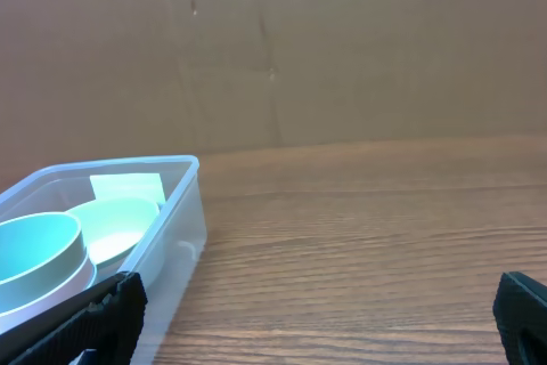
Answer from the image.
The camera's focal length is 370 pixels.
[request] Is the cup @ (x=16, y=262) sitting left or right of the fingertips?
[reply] left
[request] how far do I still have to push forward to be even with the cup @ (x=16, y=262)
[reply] 131 millimetres
